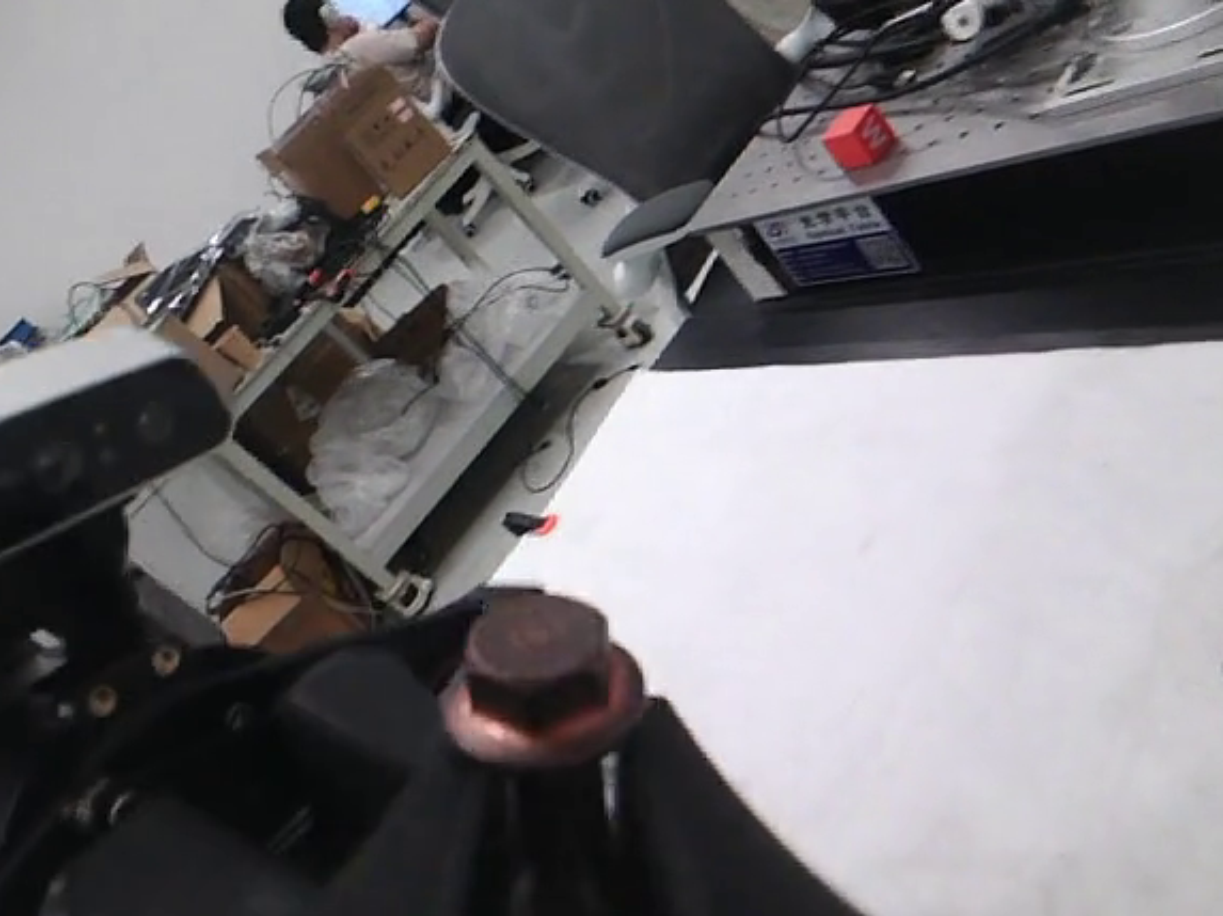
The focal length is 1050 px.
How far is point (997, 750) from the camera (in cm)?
42.8
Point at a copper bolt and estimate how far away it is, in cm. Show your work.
Position in the image: (543, 695)
Edges: (543, 594), (543, 765)
Span in pixels = 765 − 594 = 171 px
Real span ≈ 1.7 cm
Distance = focal length × real span ÷ span in pixels = 1050 × 1.7 ÷ 171 = 10.4 cm
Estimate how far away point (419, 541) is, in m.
3.08
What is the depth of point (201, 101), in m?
4.22
